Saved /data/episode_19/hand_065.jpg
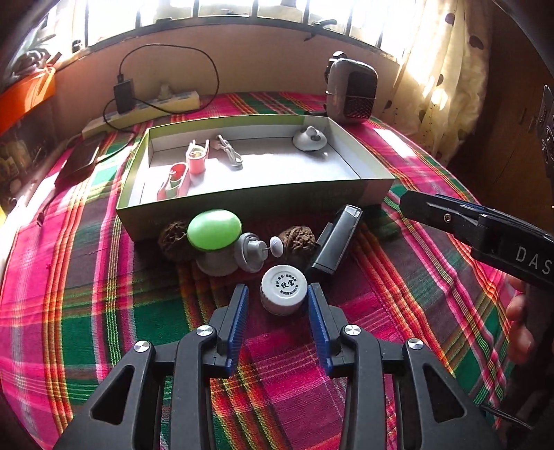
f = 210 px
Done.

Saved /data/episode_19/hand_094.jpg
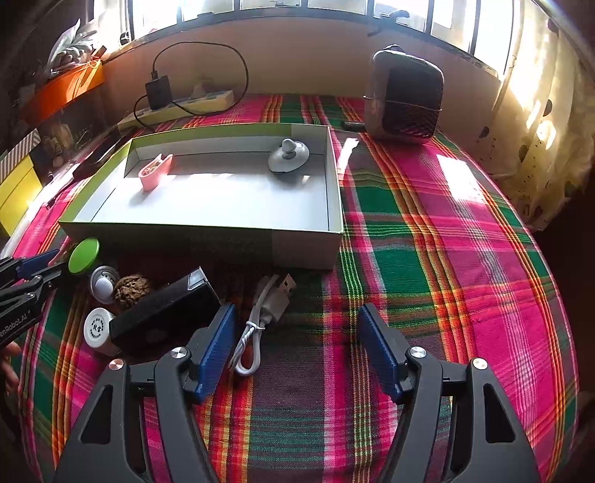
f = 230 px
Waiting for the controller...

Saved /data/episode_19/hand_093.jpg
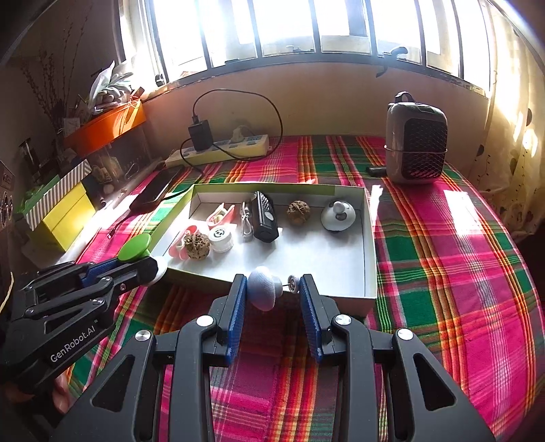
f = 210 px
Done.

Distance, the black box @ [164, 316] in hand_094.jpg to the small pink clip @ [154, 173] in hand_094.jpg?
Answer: 16.2 cm
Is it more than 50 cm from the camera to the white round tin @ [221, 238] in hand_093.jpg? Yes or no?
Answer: no
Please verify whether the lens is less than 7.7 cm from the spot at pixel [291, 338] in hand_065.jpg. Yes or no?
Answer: no
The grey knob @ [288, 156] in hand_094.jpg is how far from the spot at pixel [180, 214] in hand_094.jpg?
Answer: 10.7 cm
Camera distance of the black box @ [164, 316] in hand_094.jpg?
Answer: 9.6 cm
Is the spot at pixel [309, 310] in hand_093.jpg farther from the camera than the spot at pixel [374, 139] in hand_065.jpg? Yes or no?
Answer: no
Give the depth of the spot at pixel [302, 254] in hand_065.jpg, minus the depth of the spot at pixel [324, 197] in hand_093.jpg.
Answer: -12.1 cm
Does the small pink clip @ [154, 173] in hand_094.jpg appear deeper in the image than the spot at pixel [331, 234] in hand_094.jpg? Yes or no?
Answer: yes
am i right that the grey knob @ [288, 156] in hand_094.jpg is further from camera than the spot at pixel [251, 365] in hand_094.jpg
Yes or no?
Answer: yes
